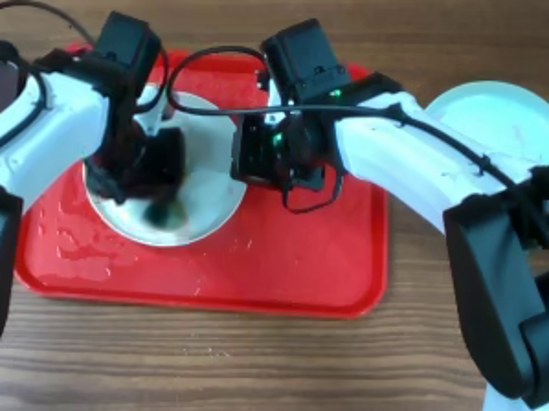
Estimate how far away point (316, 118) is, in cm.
69.5
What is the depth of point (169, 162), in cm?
82.8
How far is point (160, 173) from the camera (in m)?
0.827
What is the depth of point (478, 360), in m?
0.536
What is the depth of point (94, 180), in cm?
85.1
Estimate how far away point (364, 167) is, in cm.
65.3
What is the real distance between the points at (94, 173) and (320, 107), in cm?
27.4
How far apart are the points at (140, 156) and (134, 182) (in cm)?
3.5
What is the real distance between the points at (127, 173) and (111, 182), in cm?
4.2
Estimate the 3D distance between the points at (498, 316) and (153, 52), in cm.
41.9
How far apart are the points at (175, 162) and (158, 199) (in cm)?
4.5
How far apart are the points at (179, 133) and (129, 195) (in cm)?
8.0
